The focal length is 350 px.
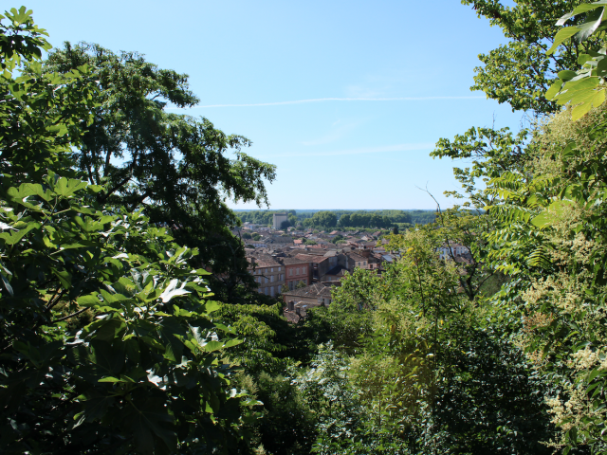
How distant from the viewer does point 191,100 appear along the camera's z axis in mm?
18375

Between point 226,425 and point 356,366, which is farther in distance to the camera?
point 356,366

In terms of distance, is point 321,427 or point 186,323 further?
point 321,427

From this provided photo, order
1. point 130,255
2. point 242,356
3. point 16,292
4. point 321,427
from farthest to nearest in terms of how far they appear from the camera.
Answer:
point 242,356 → point 321,427 → point 130,255 → point 16,292

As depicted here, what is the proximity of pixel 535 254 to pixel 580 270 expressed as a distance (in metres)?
0.55

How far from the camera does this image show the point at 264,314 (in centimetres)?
1248

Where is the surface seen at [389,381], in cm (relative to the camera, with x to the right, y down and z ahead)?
(110, 198, 446)

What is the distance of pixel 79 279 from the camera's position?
213 cm

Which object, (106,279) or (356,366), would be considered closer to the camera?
(106,279)

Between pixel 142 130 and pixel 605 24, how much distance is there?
15906 mm

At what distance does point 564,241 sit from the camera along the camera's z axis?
2.70 meters

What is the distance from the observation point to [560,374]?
10.8 ft

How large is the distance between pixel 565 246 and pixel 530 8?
10.8 meters

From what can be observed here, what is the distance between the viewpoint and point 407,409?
14.3ft

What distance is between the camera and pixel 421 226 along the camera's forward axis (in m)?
5.23

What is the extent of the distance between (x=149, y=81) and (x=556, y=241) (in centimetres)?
1785

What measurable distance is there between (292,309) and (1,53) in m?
46.0

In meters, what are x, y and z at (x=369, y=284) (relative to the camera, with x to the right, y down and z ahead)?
(3.80, 3.30, 20.00)

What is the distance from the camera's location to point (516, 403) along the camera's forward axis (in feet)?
14.7

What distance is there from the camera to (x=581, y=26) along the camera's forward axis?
119 centimetres

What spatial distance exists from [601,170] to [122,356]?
3592mm

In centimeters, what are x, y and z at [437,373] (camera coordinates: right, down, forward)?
(155, 168, 400)

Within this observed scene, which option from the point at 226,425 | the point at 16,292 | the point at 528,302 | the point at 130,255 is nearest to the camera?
the point at 16,292
